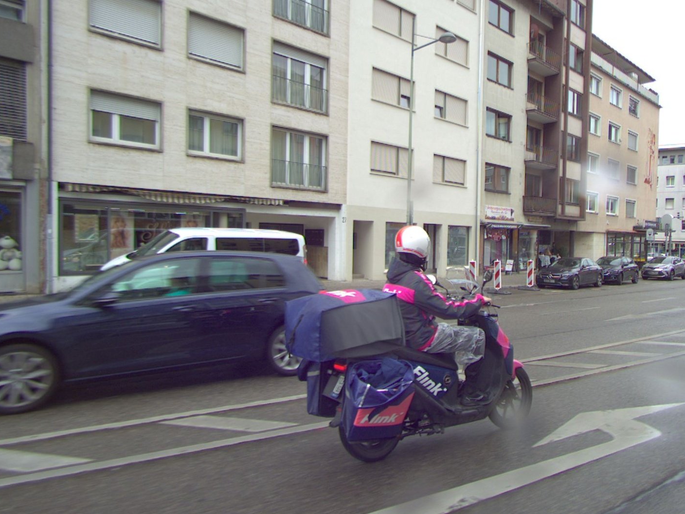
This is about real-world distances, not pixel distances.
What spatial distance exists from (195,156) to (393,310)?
13759 millimetres

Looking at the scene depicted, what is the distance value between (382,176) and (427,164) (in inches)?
122

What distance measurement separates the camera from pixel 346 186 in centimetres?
1945

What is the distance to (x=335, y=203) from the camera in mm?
19400

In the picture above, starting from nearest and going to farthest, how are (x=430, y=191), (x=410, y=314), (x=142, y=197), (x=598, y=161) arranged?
(x=410, y=314) → (x=142, y=197) → (x=430, y=191) → (x=598, y=161)

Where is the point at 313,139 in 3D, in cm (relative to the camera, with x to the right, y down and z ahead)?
(-110, -444, 1895)

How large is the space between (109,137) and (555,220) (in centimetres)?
2690

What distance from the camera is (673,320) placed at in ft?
33.1

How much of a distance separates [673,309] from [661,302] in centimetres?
212

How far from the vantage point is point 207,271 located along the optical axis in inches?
228

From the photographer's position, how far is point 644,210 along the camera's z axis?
4200 centimetres

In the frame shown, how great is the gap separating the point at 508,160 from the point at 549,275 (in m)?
8.73

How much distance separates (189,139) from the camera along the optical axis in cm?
1607

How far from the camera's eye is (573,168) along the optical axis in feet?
105

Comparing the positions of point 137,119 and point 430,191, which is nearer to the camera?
point 137,119

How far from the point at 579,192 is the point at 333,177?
2147 cm

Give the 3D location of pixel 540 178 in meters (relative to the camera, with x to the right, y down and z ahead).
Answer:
(13.00, -4.96, 30.29)

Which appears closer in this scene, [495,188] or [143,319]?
[143,319]

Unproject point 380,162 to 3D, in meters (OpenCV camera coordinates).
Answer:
(1.65, -3.95, 20.64)

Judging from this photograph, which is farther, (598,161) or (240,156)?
(598,161)

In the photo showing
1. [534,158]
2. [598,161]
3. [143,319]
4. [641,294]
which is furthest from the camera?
[598,161]

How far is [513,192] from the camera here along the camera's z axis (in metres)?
27.6

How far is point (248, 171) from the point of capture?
16.8 metres
